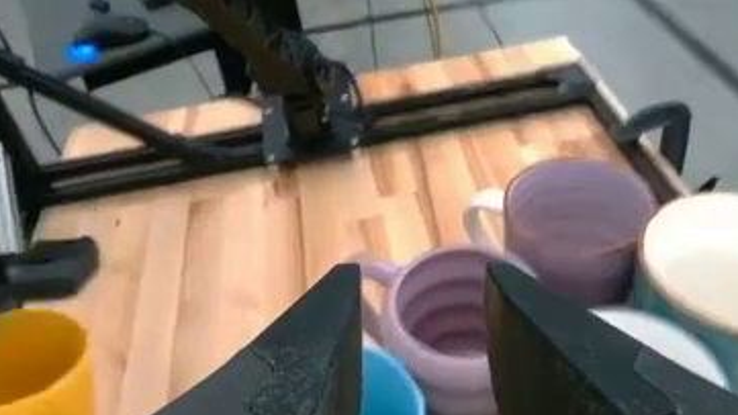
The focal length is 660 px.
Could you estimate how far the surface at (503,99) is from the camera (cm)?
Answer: 88.9
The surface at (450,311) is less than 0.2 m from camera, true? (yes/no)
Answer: No.
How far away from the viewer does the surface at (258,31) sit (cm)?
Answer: 68.6
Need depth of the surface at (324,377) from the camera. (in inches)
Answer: 2.7
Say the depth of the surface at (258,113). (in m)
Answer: 0.959
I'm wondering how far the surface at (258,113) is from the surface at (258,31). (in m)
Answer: 0.280
